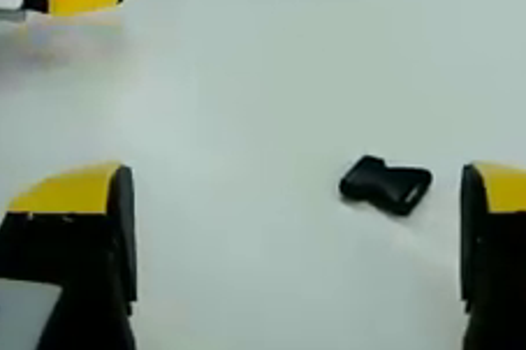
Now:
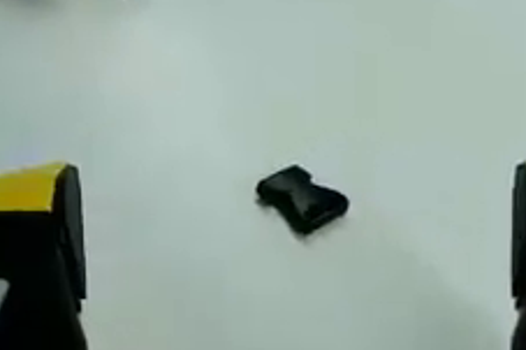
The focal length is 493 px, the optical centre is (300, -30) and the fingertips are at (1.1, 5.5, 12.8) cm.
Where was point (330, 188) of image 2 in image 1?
[407, 167]
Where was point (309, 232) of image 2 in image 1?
[407, 214]
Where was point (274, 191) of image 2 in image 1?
[357, 185]
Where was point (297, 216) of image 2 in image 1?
[392, 202]
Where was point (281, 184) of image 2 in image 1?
[361, 177]
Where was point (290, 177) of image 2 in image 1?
[366, 168]
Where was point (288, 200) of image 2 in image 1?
[377, 190]
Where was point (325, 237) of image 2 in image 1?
[420, 214]
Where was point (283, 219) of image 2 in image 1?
[377, 208]
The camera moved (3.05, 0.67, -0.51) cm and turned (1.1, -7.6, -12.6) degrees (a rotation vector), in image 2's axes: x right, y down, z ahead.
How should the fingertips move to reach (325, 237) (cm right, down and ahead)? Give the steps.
Match in image 1: (420, 214)
Lens distortion: large, but it has little effect on this depth
Without the rotation = (420, 214) rotated by (-1.1, 7.6, 12.6) degrees = (432, 263)
Shift in x = 432 - 325 = 107 px
Pixels from centre = 432 - 300 = 132 px
Depth = (focal length · move right - pixels from centre · move ahead) / shift = (493 · 3.05 - 132 · (-0.51)) / 107 = (1503.65 - (-67.32)) / 107 = 1570.97 / 107 = 14.7 cm
Right of the camera ≈ 0.8 cm
Down from the camera ≈ 8.9 cm
Offset = (right, down, depth) - fingertips = (0.8, 8.9, 14.7) - (1.1, 5.5, 12.8) = (-0.3, 3.4, 1.9) cm
Between the fingers? no
